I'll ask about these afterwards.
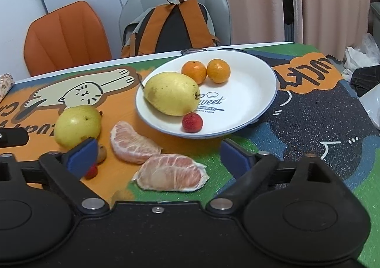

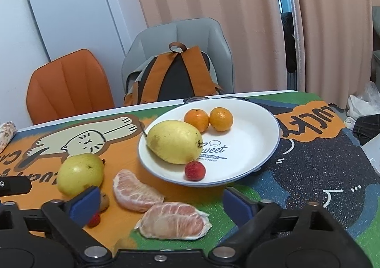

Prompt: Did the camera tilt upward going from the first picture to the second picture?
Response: yes

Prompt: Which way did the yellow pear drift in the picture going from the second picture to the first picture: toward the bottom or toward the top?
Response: toward the top

